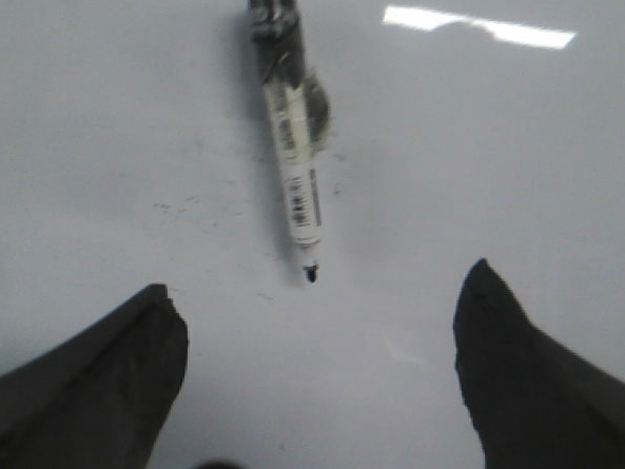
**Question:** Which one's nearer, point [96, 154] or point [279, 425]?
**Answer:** point [96, 154]

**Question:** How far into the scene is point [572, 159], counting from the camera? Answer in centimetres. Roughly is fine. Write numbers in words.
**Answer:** twenty-four centimetres

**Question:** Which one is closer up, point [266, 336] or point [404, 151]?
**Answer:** point [404, 151]

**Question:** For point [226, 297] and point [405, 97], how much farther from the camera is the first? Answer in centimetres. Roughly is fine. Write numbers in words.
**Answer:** four centimetres

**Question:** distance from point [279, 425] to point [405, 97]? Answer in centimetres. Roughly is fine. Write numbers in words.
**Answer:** nineteen centimetres

